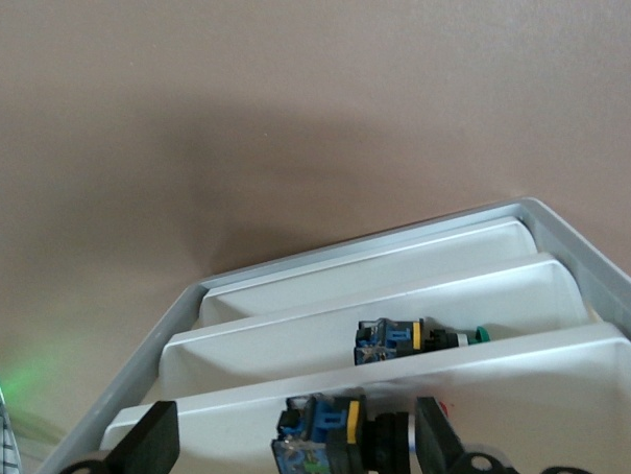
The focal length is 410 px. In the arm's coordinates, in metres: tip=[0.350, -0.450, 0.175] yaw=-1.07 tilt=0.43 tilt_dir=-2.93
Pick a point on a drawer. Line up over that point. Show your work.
Drawer: pixel (529, 390)
Where the gripper would land: (339, 226)
Error right in the image ≈ 0.096 m
Error up in the image ≈ -0.001 m
Image right, in the arm's axes = (cos(yaw), sin(yaw)) = (cos(-1.07), sin(-1.07)) = (0.480, -0.877)
Image up, in the arm's axes = (-sin(yaw), cos(yaw)) = (0.877, 0.480)
Move = error right × image right + error up × image up = 0.096 × (0.480, -0.877) + (-0.001) × (0.877, 0.480) = (0.045, -0.085) m
Goal = tip + move = (0.350, -0.450) + (0.045, -0.085) = (0.395, -0.535) m
Distance to move = √(0.045² + (-0.085)²) = 0.096 m
Already lined up (within 0.02 m)? 0.096 ≥ 0.02, so no
